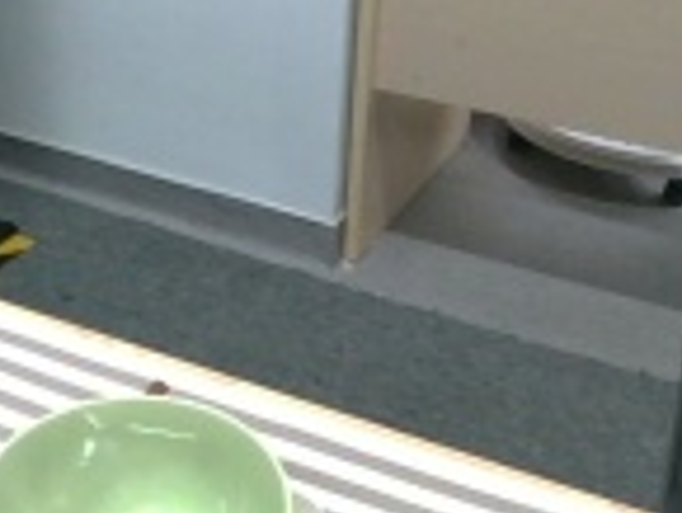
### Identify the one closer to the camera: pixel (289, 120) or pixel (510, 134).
pixel (289, 120)

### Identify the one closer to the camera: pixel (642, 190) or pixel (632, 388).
pixel (632, 388)

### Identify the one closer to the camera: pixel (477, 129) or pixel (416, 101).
pixel (416, 101)

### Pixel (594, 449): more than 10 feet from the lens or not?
No

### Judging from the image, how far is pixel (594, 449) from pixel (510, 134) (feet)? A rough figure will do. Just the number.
3

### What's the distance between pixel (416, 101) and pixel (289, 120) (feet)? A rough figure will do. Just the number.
1

